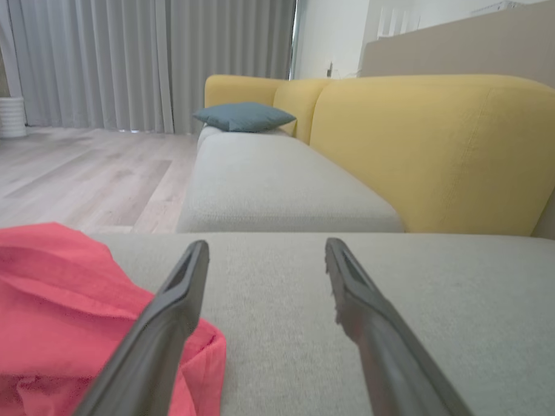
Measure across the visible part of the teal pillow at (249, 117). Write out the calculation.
Physical size: about 61.9 cm
Opposite edges: (195, 117), (294, 117)
Apparent size = 294 - 195 = 99 px
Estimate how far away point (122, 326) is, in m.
0.239
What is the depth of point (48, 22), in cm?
294.9
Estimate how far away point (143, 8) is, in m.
3.030
